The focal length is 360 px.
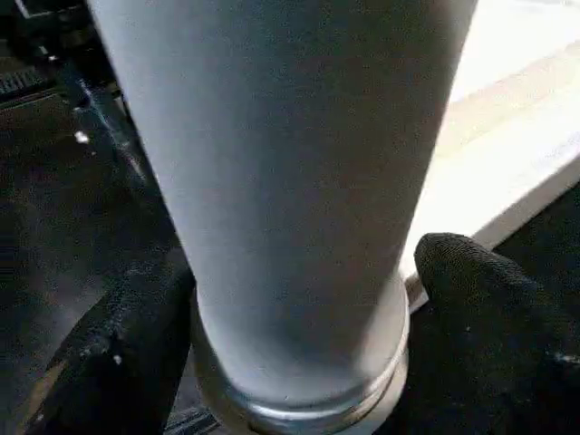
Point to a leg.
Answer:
(291, 180)

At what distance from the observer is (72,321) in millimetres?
138

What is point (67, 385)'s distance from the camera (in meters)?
0.054

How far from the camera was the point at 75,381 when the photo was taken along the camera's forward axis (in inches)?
2.15
